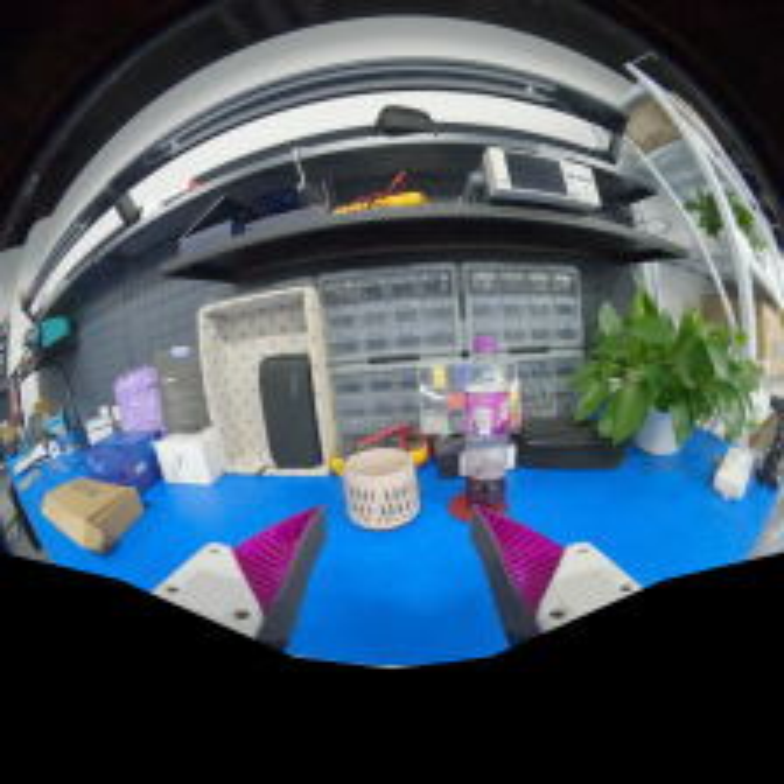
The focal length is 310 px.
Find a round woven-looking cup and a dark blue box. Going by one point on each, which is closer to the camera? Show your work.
Round woven-looking cup: at (383, 491), depth ≈ 35.8 cm
Dark blue box: at (138, 460), depth ≈ 45.9 cm
Comparison: 35.8 < 45.9
Answer: round woven-looking cup
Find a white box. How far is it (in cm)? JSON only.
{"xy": [183, 460], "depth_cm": 50.7}
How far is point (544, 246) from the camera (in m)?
0.641
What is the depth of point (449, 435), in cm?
56.0
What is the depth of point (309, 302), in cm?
49.6
